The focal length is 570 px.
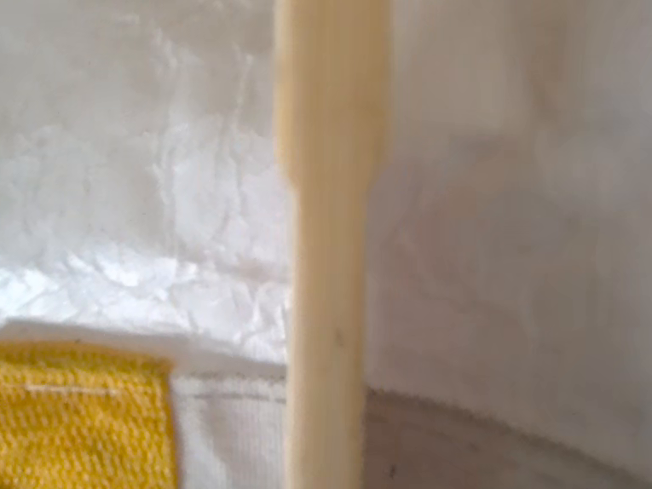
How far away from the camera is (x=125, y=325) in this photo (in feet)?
0.33

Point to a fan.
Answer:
(333, 109)

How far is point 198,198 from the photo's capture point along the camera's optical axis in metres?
0.09

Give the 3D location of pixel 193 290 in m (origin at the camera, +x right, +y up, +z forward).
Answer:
(-0.022, -0.007, 0.096)

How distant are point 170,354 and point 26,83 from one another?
5.6cm

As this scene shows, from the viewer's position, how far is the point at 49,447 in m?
0.10

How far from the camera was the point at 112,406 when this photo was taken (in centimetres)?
9.9

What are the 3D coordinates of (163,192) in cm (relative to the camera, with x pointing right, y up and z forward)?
(-2.7, 0.8, 9.5)

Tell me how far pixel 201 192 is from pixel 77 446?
0.162 ft

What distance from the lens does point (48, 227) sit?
0.10 meters

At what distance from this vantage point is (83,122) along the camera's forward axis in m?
0.10

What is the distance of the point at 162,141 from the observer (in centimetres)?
9.5

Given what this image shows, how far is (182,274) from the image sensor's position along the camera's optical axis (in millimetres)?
96

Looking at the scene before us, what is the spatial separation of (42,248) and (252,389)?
0.04 m
